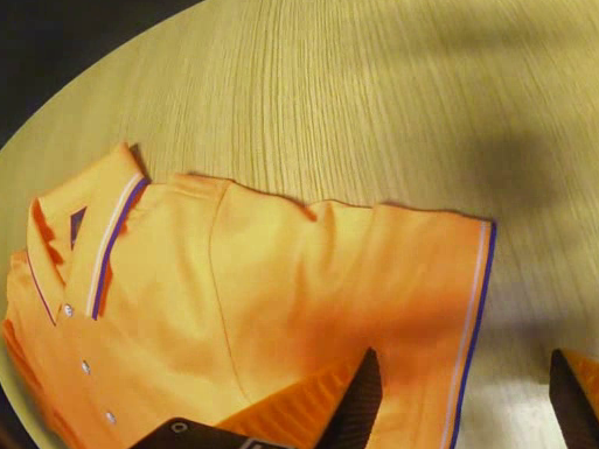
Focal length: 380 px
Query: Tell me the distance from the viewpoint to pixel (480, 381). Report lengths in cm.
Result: Approx. 12.7 centimeters
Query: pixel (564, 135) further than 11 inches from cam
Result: No
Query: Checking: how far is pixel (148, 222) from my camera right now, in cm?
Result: Approx. 21.9 centimeters
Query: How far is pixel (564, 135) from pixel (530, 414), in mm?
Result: Approx. 143 millimeters
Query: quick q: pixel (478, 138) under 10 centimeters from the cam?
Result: No
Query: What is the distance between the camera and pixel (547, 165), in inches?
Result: Approx. 5.2 inches
